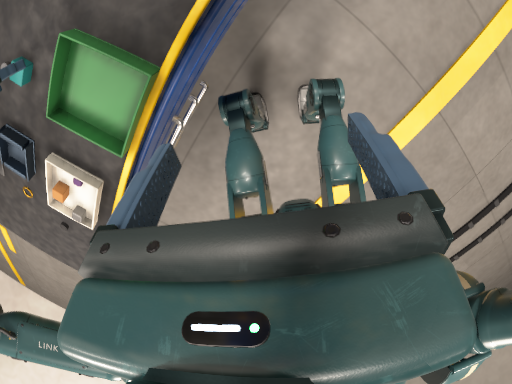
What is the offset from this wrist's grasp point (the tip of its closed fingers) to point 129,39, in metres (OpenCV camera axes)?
(-0.222, -0.233, 0.182)

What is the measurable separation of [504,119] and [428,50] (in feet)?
2.973

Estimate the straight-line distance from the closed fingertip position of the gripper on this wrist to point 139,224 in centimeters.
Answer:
8.5

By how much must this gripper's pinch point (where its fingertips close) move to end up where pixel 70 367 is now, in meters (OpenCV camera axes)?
(-0.244, 0.262, 0.048)

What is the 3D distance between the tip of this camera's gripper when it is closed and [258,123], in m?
0.778

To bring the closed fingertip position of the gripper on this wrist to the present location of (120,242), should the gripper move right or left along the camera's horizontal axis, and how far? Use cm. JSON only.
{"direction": "left", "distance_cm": 4.6}

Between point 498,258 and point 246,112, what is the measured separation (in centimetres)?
413.9

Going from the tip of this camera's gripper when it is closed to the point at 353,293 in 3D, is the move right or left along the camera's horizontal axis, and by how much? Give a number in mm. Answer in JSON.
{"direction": "right", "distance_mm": 18}

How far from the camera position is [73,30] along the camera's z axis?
0.954 feet

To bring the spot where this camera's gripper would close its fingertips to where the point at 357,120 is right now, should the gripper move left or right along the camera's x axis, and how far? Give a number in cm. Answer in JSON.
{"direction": "right", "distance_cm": 5.5}

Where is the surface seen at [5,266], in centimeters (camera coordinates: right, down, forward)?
(-553.0, 164.5, 322.3)

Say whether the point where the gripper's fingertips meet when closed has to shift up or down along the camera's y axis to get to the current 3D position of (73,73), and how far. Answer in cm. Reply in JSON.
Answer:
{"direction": "up", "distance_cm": 20.4}

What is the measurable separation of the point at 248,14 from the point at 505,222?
3.200m

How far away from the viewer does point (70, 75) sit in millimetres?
358

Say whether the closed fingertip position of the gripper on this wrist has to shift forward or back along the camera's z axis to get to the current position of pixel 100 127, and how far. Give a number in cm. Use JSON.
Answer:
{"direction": "forward", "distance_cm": 29.2}

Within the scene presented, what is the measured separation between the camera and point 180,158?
1.400m

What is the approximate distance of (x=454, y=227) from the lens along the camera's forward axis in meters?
1.779

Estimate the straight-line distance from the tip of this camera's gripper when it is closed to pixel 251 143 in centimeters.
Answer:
53.8

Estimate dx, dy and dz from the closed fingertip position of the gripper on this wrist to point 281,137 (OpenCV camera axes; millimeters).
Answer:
(135, -260, 1145)

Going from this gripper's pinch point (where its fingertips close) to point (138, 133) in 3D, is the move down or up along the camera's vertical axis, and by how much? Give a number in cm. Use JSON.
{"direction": "up", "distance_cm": 8.4}
